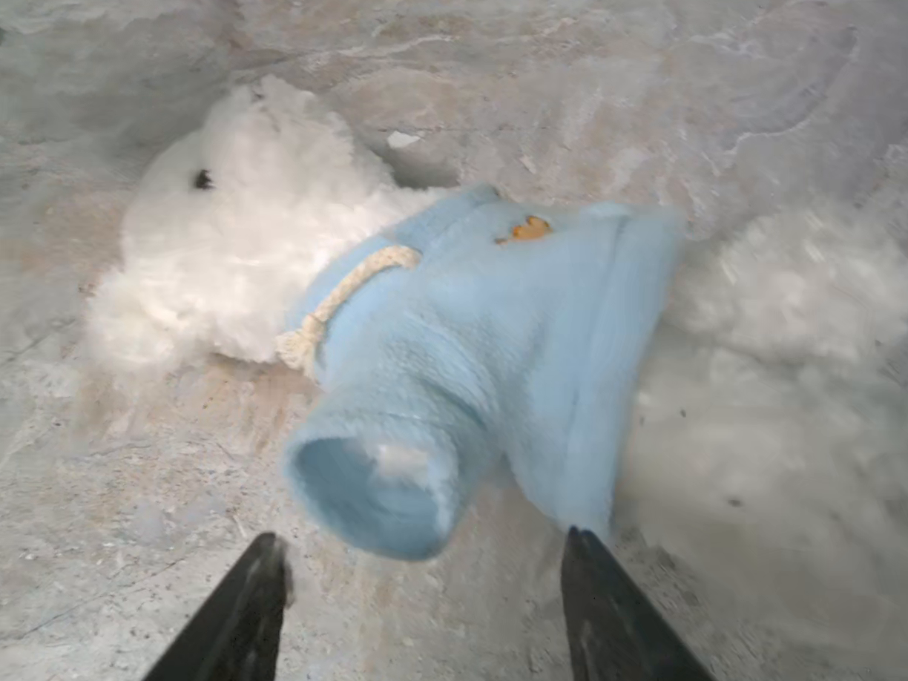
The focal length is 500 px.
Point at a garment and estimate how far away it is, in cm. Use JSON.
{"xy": [478, 356], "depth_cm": 13.5}
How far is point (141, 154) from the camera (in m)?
0.345
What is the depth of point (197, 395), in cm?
24.8
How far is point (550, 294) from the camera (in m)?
0.142
